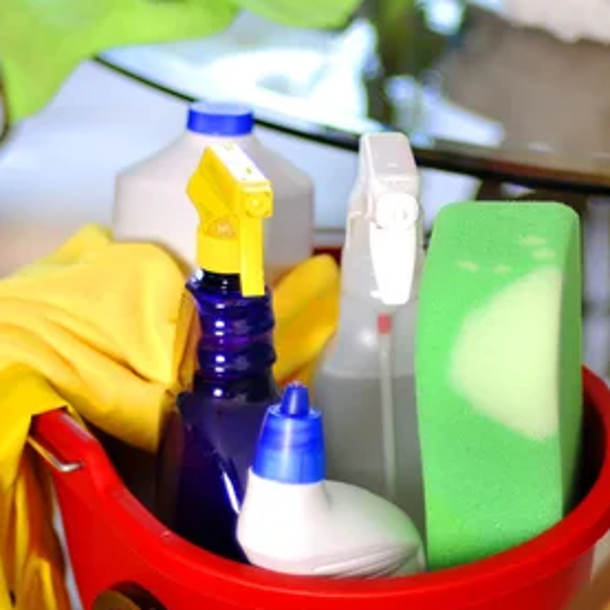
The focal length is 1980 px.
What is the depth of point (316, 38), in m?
1.434
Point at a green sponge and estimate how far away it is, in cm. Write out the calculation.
Position in the image: (500, 375)
Endpoints: (487, 556), (509, 203)
Apparent size = √((509 − 487)² + (556 − 203)²) = 354 px
True size ≈ 16.9 cm
Depth = focal length × true size / apparent size = 1980 × 16.9 / 354 = 94.5 cm
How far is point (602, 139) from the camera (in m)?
1.237
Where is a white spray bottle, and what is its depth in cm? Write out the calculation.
Position in the image: (377, 331)
Endpoints: (373, 489), (382, 133)
Apparent size = √((382 − 373)² + (489 − 133)²) = 356 px
True size ≈ 18.6 cm
Depth = focal length × true size / apparent size = 1980 × 18.6 / 356 = 103.4 cm
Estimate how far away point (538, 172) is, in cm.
120.2
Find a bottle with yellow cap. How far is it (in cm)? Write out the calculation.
Position in the image: (223, 355)
Endpoints: (205, 549), (241, 148)
Apparent size = √((241 − 205)² + (549 − 148)²) = 403 px
True size ≈ 20.7 cm
Depth = focal length × true size / apparent size = 1980 × 20.7 / 403 = 101.7 cm
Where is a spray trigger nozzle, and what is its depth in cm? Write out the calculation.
Position in the image: (388, 212)
Endpoints: (382, 133), (397, 305)
Apparent size = √((397 − 382)² + (305 − 133)²) = 173 px
True size ≈ 8.7 cm
Depth = focal length × true size / apparent size = 1980 × 8.7 / 173 = 99.6 cm
